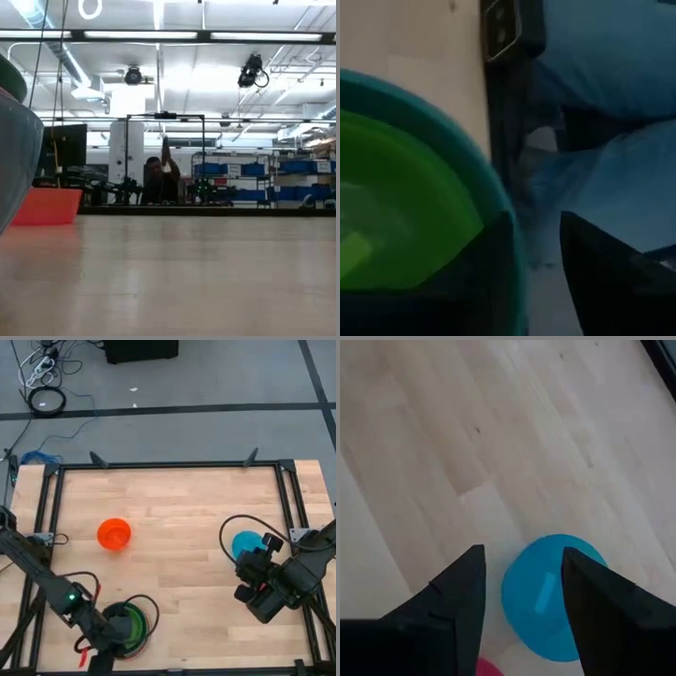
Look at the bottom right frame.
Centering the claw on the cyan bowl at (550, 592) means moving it 2 in to the right and 6 in down.
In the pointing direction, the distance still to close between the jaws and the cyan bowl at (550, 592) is 7 in.
